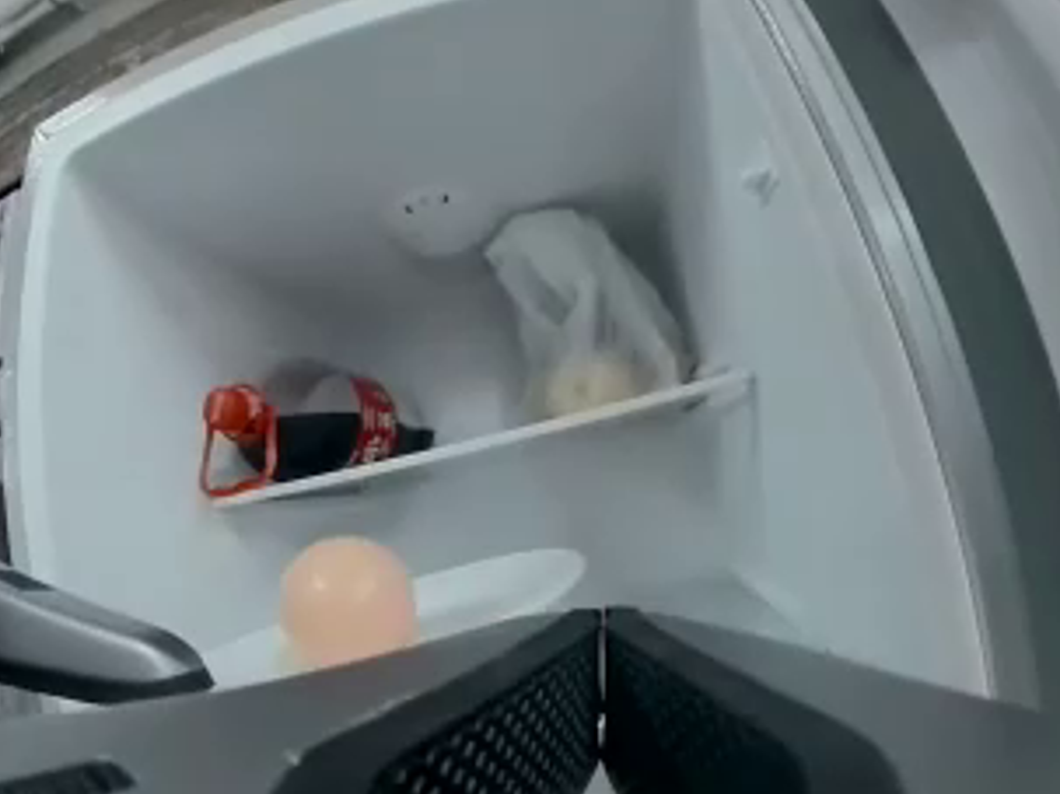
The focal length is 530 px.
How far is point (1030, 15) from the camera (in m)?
0.101
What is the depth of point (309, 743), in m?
0.054
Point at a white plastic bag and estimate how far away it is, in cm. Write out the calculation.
Pixel: (596, 330)
Edges: (558, 211), (617, 401)
Size in pixels = √((617 - 558)² + (401 - 211)²) = 199 px
True size ≈ 17.6 cm
Distance from the camera = focal length × true size / size in pixels = 530 × 17.6 / 199 = 46.9 cm
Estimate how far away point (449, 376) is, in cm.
64.3
